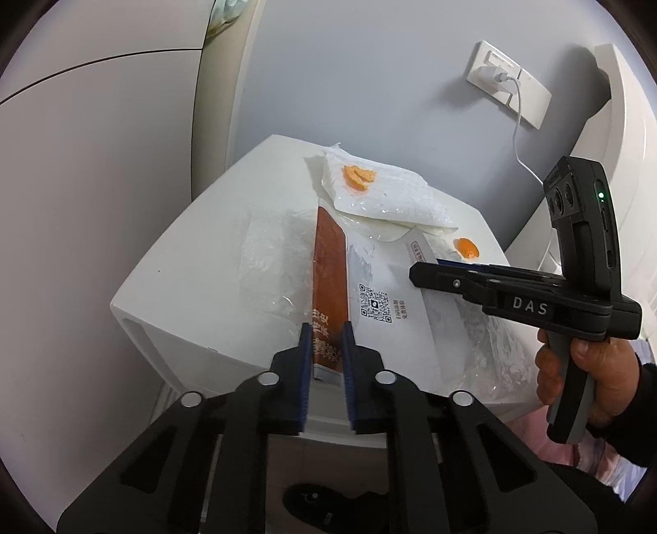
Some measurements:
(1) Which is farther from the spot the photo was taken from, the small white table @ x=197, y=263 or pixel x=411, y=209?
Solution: Pixel x=411, y=209.
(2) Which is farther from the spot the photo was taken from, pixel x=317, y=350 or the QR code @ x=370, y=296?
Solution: The QR code @ x=370, y=296.
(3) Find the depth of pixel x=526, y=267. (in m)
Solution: About 0.359 metres.
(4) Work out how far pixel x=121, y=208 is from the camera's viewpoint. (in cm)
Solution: About 20.6 centimetres.
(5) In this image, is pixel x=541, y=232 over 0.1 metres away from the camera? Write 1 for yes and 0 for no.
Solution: 1
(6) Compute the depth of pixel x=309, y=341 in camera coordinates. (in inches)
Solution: About 3.9 inches.
